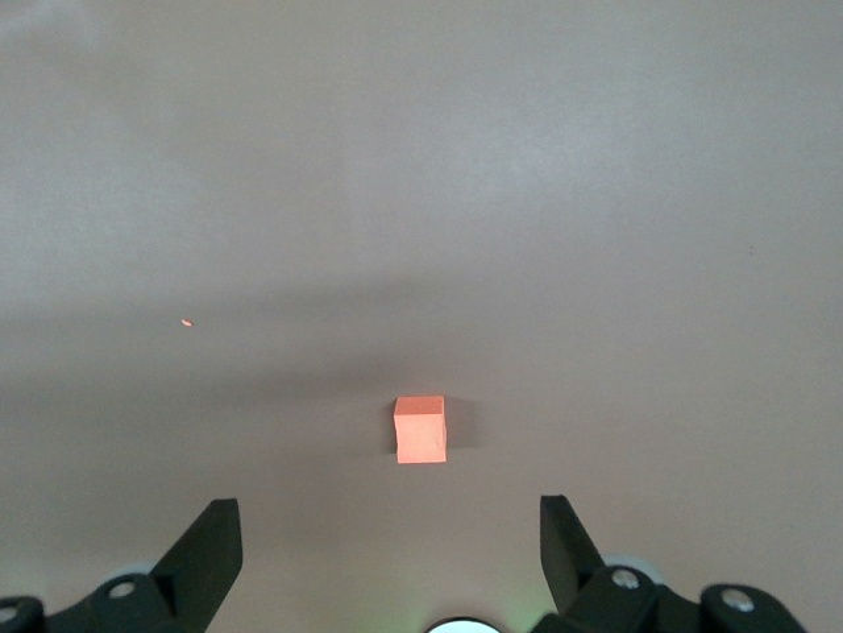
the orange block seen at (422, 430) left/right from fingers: right by 1.2 centimeters
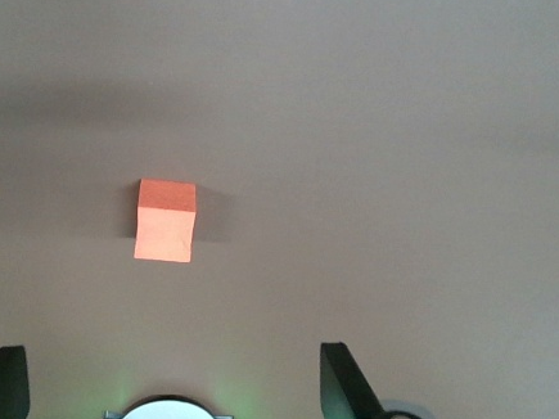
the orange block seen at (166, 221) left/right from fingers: left by 2.7 centimeters
